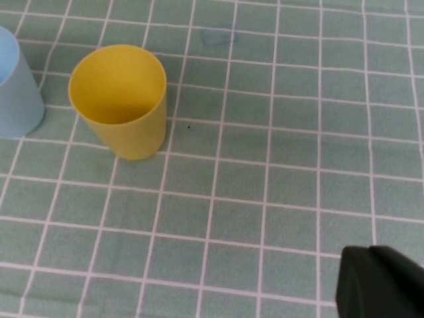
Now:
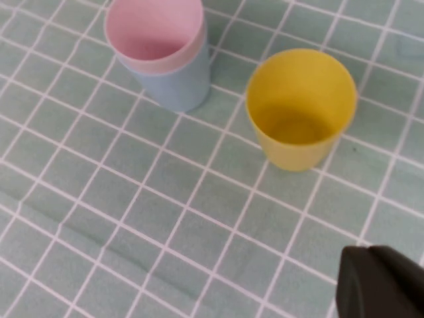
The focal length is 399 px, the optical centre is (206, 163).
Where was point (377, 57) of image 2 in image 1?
[189, 51]
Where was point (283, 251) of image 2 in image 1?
[150, 230]
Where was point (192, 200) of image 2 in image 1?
[51, 214]
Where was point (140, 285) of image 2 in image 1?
[17, 311]
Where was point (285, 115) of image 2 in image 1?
[122, 113]
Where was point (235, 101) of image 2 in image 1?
[73, 114]
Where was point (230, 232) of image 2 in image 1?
[97, 230]
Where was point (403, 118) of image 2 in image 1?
[221, 93]
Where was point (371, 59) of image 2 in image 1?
[185, 54]
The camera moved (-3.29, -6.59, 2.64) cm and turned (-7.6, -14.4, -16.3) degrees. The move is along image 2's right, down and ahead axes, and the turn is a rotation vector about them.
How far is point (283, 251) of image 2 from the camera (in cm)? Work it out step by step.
Same point in image 1: (150, 230)
Lens distortion: small
Corrected for the turn = (150, 230) rotated by (7.6, 14.4, 16.3) degrees = (241, 173)
Shift in y = 173 - 251 = -78 px
Pixels from centre = 173 - 163 = 10 px
Depth = (focal length * move down - pixels from centre * move ahead) / shift = (399 * (-6.59) - 10 * 2.64) / (-78) = (-2629.41 - 26.4) / (-78) = -2655.81 / (-78) = 34.0 cm
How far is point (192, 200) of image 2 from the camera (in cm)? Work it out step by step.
Same point in image 1: (51, 214)
Lens distortion: small
Corrected for the turn = (51, 214) rotated by (7.6, 14.4, 16.3) degrees = (157, 131)
Shift in y = 131 - 200 = -69 px
Pixels from centre = 131 - 163 = -32 px
Depth = (focal length * move down - pixels from centre * move ahead) / shift = (399 * (-6.59) - (-32) * 2.64) / (-69) = (-2629.41 - (-84.48)) / (-69) = -2544.93 / (-69) = 36.9 cm
